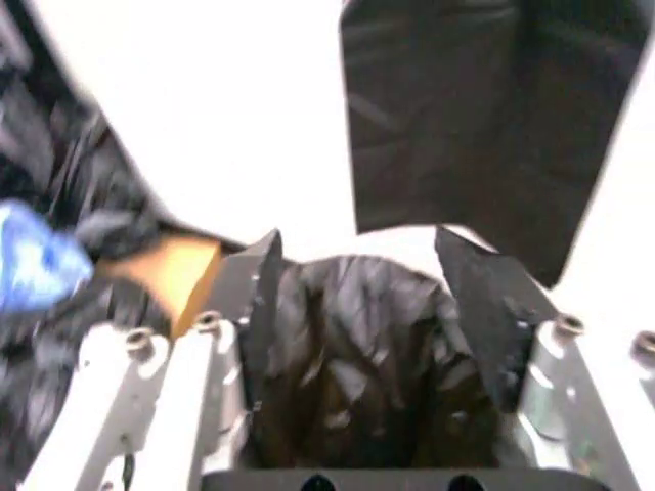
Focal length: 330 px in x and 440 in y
Given 0.2 m, is point (x=541, y=220) nearer the camera than that? Return a boolean. -> False
Could you tell me how far apart point (x=454, y=189) and point (x=648, y=259) really are? A rough figure will do. -> 0.25 m
depth of point (x=467, y=201)
A rough figure will do. -> 0.47 m
Point (x=648, y=259) is how far from the camera? A rough figure will do. -> 0.42 m
How far does the camera sit from point (x=177, y=288)? A rough figure will do. -> 0.71 m
